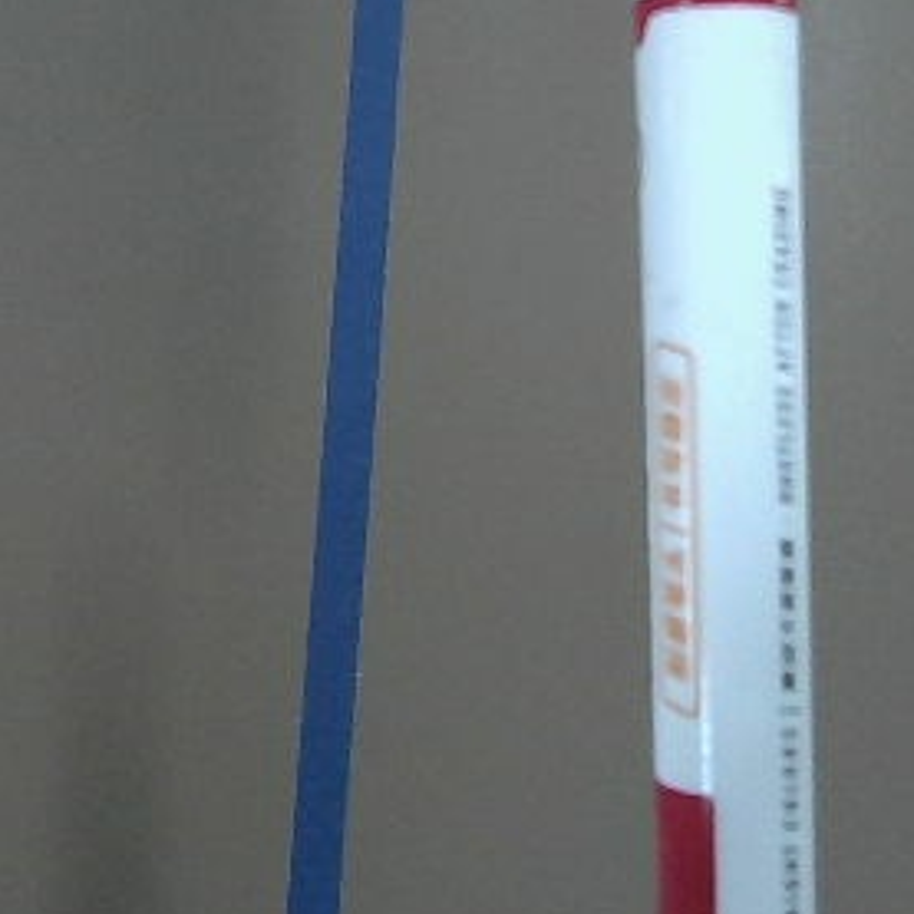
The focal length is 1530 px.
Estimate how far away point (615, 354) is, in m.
0.329
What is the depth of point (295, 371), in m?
0.324
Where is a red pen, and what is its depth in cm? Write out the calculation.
Pixel: (720, 565)
Endpoints: (647, 507), (809, 503)
Apparent span = sqrt((809 - 647)**2 + (507 - 503)**2) = 162 px
Actual span ~ 1.5 cm
Depth = focal length * actual span / apparent span = 1530 * 1.5 / 162 = 14.2 cm
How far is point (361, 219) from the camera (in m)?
0.325
